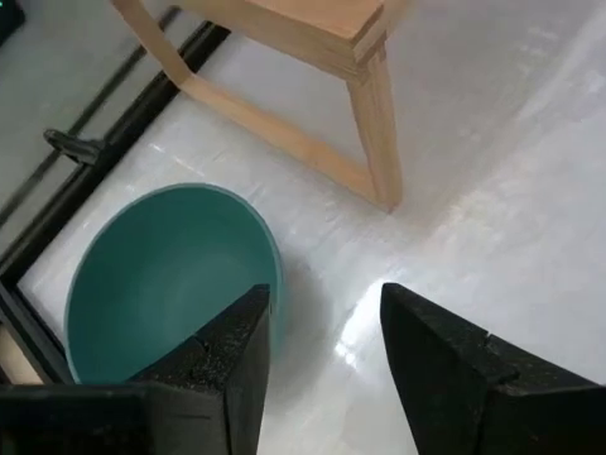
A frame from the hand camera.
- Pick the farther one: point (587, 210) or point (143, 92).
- point (143, 92)
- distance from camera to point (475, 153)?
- 29.9 cm
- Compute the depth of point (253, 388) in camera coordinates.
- 7.9 cm
